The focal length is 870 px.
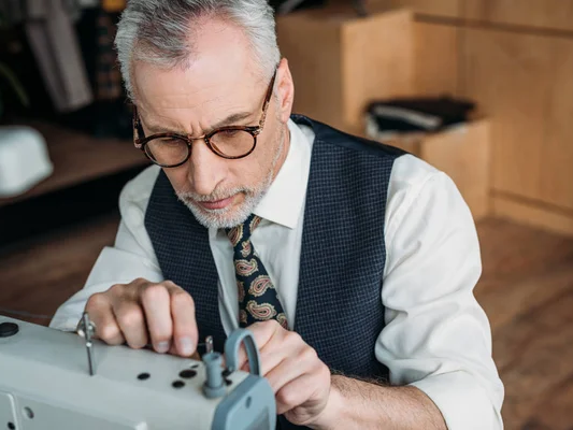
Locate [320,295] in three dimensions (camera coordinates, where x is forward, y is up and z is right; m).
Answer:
(1.50, -0.14, 0.06)

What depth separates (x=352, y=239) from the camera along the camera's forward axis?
1491 mm

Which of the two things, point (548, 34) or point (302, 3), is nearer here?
point (548, 34)

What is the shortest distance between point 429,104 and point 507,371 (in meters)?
1.53

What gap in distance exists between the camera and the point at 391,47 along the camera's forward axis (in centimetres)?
423

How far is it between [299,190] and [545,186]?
2630 millimetres

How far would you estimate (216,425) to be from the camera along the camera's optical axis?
880 mm

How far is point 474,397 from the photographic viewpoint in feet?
4.31

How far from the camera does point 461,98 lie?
13.6 ft

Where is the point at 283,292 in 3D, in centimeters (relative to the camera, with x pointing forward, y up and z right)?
(155, -14, -1)

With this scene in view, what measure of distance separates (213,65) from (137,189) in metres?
0.51

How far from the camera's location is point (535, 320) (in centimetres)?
323

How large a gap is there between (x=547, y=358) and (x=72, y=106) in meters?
2.84

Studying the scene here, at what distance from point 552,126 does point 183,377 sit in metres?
3.16

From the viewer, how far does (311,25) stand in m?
4.13

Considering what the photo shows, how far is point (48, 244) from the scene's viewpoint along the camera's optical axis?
4.28 metres

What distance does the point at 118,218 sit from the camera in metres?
4.57

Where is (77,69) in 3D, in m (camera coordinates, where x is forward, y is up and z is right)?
(4.59, 0.77, -1.11)

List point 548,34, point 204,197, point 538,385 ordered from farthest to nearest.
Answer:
point 548,34 → point 538,385 → point 204,197

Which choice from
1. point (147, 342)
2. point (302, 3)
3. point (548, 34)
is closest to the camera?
point (147, 342)

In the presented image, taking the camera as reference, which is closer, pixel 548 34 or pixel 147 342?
pixel 147 342

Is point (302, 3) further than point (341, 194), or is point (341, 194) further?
point (302, 3)

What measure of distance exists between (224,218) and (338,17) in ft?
9.55
